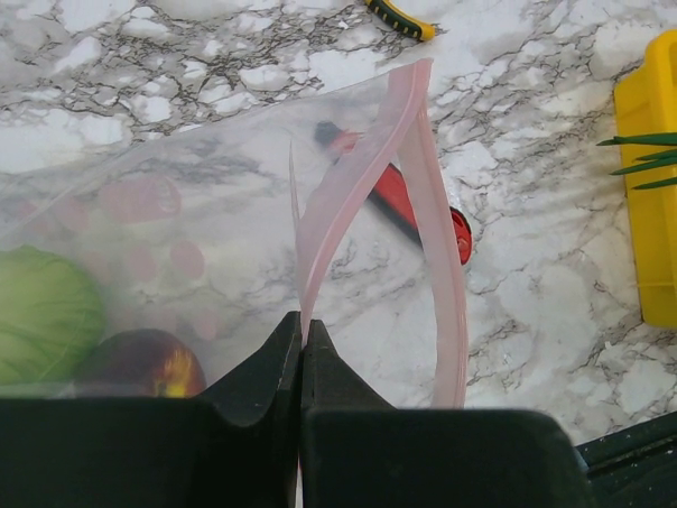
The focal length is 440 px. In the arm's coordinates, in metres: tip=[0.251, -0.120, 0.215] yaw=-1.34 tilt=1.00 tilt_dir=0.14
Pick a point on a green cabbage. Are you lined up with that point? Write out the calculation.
Green cabbage: at (21, 314)
Where the gripper would land if lowered straight down: (280, 328)
Offset right in the picture ≈ -0.169 m
Offset up in the picture ≈ 0.010 m
Picture right, in the arm's axes = (cos(yaw), sin(yaw)) = (cos(-1.34), sin(-1.34)) = (0.229, -0.973)
Picture up, in the arm's axes = (-sin(yaw), cos(yaw)) = (0.973, 0.229)
Move = offset right × picture right + offset up × picture up = -0.169 × (0.229, -0.973) + 0.010 × (0.973, 0.229) = (-0.029, 0.167) m
New position = tip + move = (0.251, -0.120) + (-0.029, 0.167) = (0.222, 0.047) m
Length of the move = √((-0.029)² + 0.167²) = 0.169 m
Lined up (within 0.02 m)? 0.169 ≥ 0.02, so no
